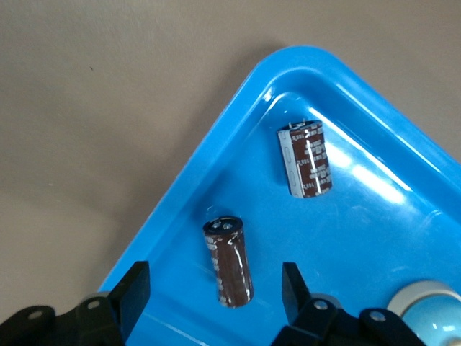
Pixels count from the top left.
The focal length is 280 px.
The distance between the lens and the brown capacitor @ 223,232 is 19.1 cm.
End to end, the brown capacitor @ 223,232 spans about 6.7 cm.
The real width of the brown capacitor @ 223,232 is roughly 2.4 cm.
